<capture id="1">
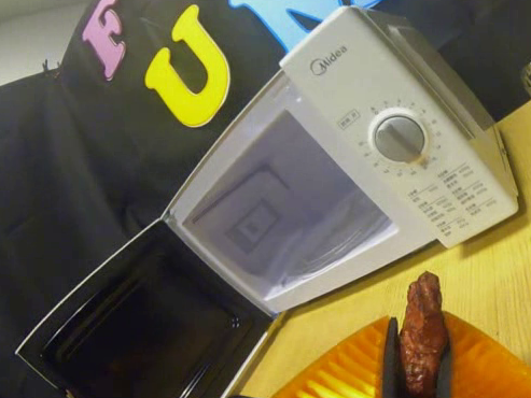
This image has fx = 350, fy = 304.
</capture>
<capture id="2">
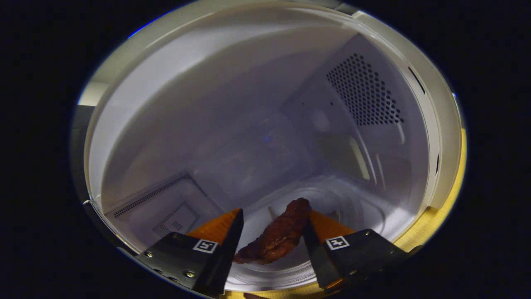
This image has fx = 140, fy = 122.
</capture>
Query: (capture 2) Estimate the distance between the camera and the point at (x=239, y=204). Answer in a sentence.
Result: I'd say 25.2 centimetres.
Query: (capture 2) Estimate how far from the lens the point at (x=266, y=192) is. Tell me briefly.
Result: Approximately 25.3 centimetres.
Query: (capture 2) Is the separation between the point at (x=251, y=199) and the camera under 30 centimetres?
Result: yes
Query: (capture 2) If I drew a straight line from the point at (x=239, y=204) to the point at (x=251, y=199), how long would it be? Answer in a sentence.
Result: I get 2.9 centimetres.
